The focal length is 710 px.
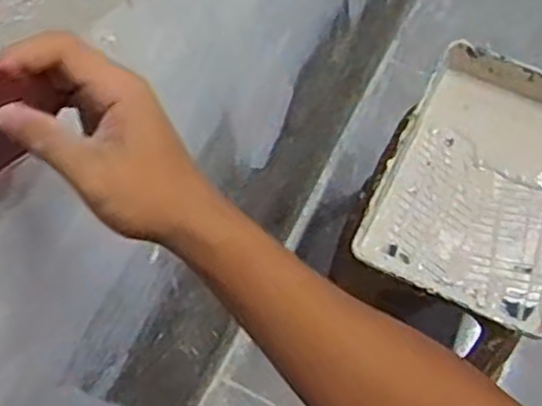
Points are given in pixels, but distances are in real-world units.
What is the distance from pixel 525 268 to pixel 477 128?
228 millimetres

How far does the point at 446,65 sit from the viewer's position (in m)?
1.001

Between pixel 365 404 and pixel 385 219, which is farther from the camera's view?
pixel 385 219

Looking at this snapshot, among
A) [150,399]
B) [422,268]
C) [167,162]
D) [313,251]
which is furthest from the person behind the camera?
[313,251]

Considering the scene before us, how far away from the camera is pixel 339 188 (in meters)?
1.463

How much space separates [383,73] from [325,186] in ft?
1.123

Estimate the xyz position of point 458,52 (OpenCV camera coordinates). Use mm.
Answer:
(267, -215, 1008)

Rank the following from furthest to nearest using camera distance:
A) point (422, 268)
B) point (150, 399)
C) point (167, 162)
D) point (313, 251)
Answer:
1. point (313, 251)
2. point (150, 399)
3. point (422, 268)
4. point (167, 162)

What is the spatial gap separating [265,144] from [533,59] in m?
1.066

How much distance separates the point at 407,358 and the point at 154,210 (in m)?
0.158

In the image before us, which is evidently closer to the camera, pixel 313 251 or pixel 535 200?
pixel 535 200

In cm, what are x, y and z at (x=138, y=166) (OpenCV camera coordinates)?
(-6.7, -1.9, 36.5)

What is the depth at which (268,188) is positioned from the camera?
3.833 feet

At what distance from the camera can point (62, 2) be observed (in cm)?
42.6

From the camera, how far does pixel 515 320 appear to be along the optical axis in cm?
89.3

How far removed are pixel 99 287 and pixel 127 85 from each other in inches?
15.78

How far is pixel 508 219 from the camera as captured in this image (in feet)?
3.160

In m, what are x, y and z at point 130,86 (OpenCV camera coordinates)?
(-0.070, -0.058, 0.364)

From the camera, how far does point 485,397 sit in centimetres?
39.0

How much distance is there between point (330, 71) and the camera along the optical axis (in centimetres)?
116.5

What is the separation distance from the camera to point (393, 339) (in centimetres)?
38.8

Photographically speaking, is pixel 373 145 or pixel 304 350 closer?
pixel 304 350

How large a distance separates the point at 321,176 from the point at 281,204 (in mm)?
248
